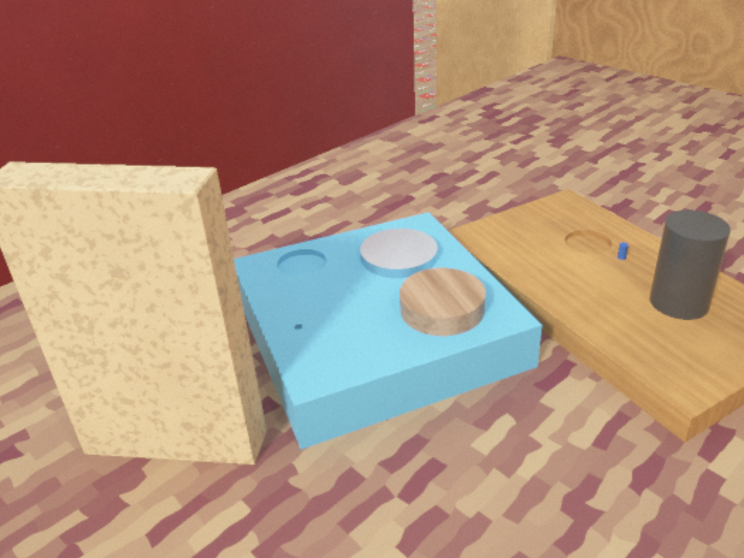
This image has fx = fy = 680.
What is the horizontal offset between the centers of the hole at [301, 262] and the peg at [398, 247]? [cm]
6.2 centimeters
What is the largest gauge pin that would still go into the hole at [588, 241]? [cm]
3.2 centimeters
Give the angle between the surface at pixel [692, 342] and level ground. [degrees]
0 degrees
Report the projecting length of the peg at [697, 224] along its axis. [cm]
5.5 centimeters
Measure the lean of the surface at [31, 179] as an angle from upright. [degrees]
89 degrees
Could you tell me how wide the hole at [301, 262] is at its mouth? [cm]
3.1 centimeters
